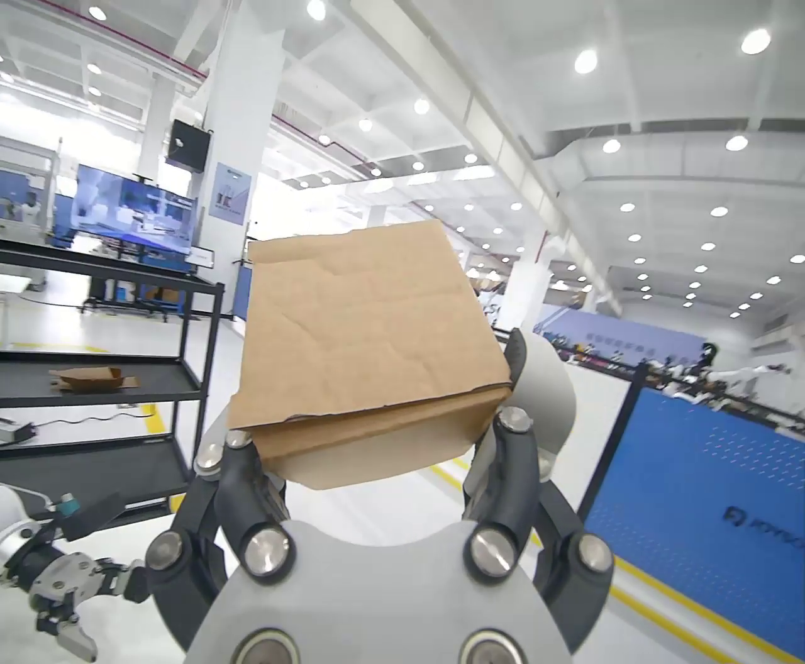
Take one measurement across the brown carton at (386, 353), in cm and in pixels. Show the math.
Physical size ≈ 8.0 cm
Edges: (241, 371), (495, 340)
Size in pixels = √((495 - 241)² + (371 - 340)²) = 256 px
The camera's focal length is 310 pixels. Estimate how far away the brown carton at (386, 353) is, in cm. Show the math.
Depth = focal length · physical size / size in pixels = 310 · 8.0 / 256 = 9.7 cm
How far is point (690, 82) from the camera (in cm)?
225.1
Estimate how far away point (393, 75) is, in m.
3.153
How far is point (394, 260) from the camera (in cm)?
11.9
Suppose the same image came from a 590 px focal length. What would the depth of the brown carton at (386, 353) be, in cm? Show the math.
Depth = focal length · physical size / size in pixels = 590 · 8.0 / 256 = 18.4 cm
